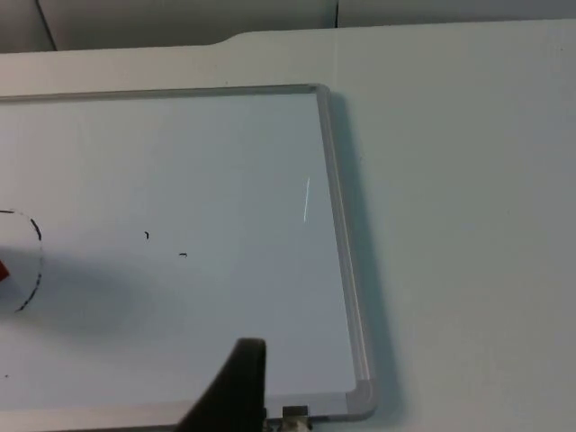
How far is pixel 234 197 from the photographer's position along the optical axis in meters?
0.519

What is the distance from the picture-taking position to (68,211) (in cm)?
50.8

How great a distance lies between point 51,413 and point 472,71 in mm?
567

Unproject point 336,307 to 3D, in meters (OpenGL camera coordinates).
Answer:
(0.039, -0.061, -0.440)

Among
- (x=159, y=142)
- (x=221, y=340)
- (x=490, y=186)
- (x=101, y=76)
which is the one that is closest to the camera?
(x=221, y=340)

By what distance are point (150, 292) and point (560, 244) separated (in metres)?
0.353

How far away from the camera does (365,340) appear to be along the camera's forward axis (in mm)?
422

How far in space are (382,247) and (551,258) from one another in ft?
0.467

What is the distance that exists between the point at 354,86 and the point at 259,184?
0.198m

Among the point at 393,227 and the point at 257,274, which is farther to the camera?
the point at 393,227

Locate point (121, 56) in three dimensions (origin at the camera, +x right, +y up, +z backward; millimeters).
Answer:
(-208, 221, -696)

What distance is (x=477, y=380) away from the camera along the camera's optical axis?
0.403 m

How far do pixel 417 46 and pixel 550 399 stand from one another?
46.6 centimetres

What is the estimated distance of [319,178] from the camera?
535 millimetres

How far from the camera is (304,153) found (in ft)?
1.833

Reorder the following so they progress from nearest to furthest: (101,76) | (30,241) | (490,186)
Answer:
(30,241)
(490,186)
(101,76)

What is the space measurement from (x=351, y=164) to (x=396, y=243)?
0.358 feet

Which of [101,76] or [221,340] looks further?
[101,76]

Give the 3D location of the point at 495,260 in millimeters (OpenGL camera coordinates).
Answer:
(178, -25, -472)

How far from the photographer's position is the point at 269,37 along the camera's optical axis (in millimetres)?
719

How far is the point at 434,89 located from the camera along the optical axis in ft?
2.083

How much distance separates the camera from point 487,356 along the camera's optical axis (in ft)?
1.361

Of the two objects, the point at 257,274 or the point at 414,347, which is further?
the point at 257,274
